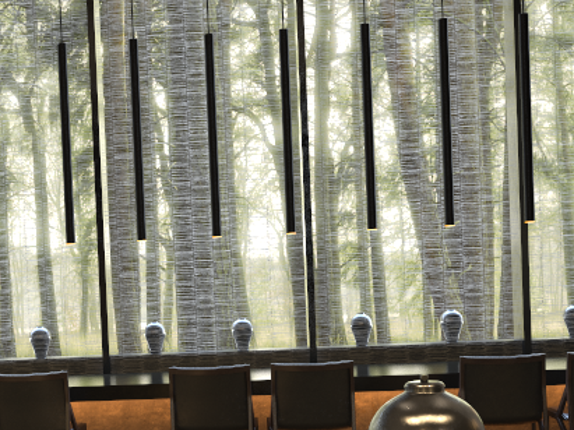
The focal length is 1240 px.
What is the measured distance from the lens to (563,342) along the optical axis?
9022mm

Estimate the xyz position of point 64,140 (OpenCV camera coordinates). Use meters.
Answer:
(-1.40, -0.47, 7.77)

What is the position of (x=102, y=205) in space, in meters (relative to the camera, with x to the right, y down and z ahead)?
(-1.33, -0.07, 8.93)

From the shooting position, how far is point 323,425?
6979mm

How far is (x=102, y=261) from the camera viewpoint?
8910 millimetres

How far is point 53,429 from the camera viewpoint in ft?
22.7

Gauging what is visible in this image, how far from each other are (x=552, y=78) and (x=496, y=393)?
2.97m

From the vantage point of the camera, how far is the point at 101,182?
894 cm

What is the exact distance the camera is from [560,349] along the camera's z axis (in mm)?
9028

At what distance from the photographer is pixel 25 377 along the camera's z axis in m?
6.83

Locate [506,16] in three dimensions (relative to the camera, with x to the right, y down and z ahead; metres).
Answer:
(1.54, -1.41, 9.33)

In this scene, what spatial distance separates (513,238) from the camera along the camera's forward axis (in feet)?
30.3

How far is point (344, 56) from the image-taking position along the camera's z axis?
9103 mm
